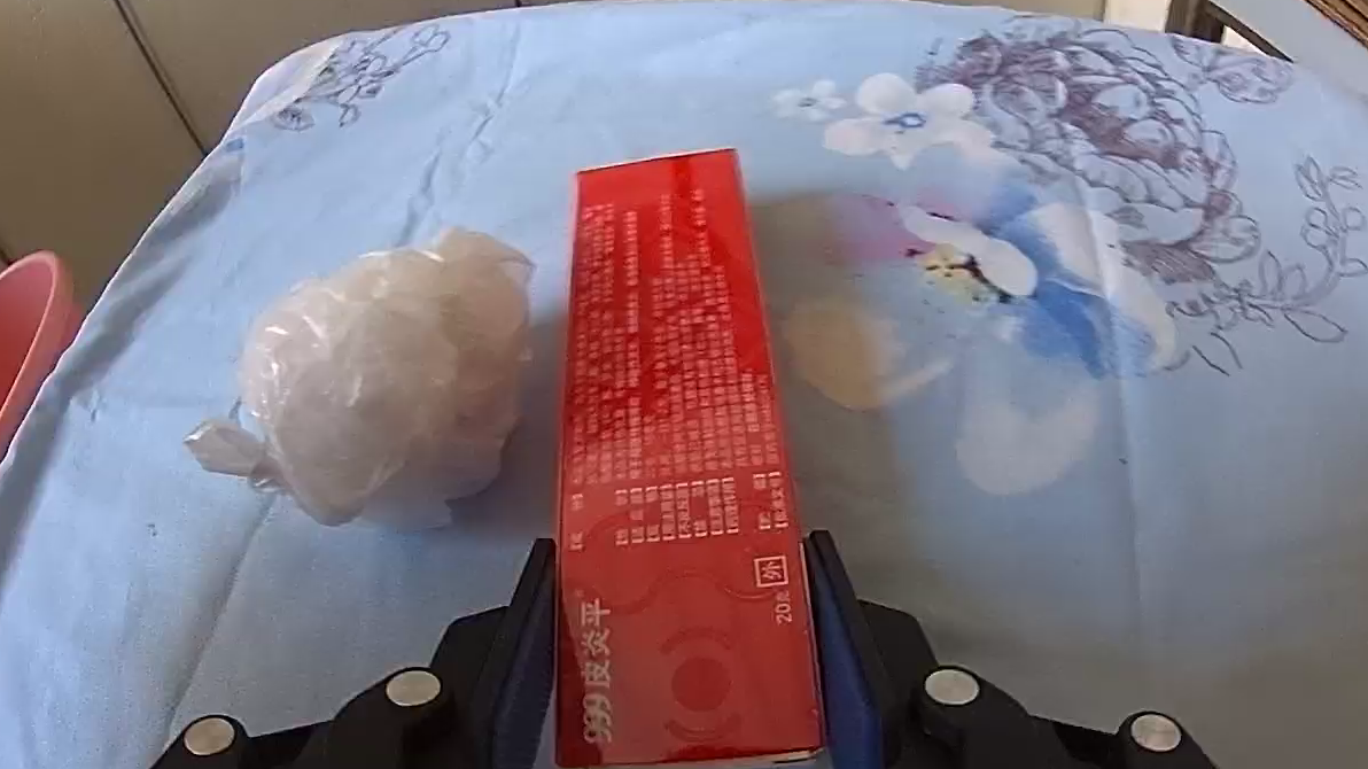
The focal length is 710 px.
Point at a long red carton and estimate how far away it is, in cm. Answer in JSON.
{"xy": [678, 443], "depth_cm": 12.1}
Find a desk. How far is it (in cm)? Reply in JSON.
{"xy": [1079, 649], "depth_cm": 10.8}
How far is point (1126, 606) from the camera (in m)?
0.110
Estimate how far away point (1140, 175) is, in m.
0.175
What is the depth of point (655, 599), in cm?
10.5
